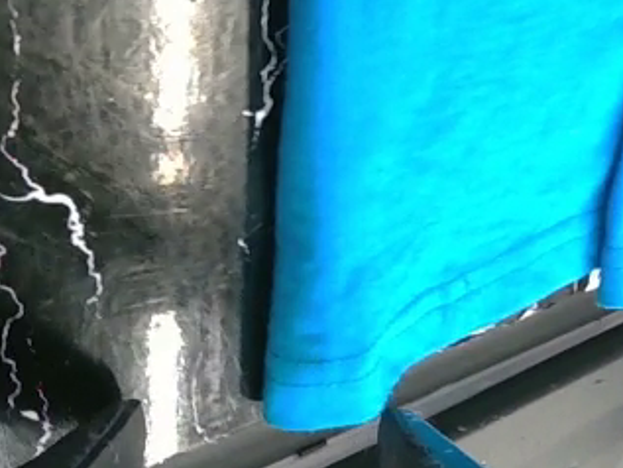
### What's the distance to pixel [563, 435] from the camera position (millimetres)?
310

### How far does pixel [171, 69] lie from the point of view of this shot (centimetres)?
12.2

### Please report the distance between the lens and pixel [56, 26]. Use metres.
0.107

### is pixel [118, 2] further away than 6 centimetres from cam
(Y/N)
Y.

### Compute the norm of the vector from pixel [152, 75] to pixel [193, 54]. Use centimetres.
0.8

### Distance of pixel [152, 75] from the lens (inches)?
4.7

